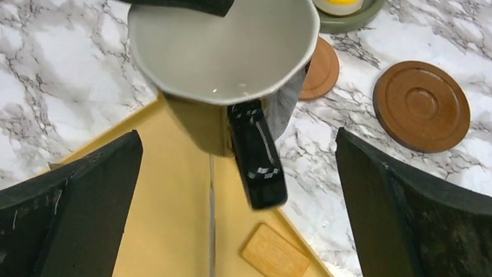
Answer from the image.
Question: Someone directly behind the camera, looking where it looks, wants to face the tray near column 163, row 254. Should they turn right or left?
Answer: left

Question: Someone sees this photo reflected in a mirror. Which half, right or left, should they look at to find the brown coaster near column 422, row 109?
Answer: left

